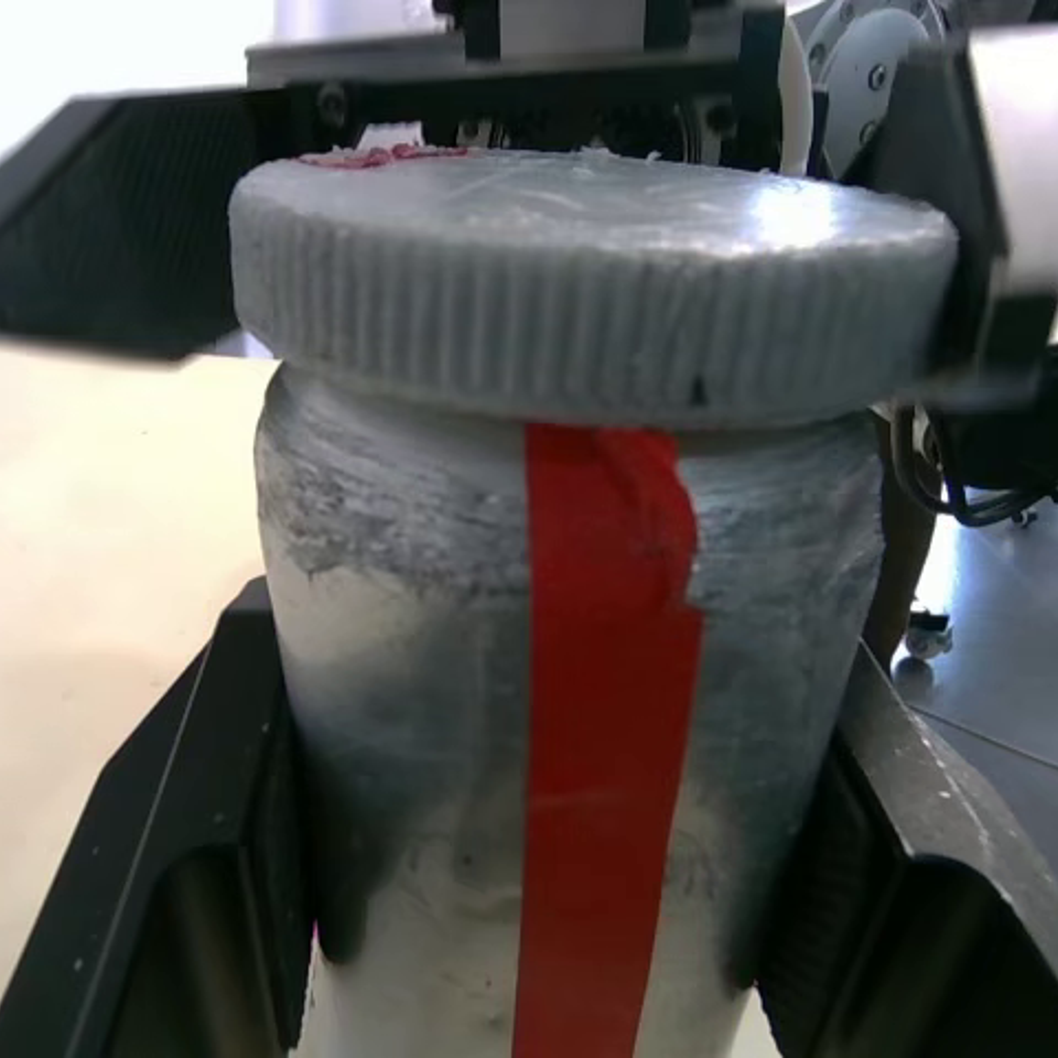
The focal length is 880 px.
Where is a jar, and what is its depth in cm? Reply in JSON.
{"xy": [571, 792], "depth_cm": 5.9}
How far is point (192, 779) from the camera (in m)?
0.06
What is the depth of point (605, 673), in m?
0.06
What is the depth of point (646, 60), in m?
0.10
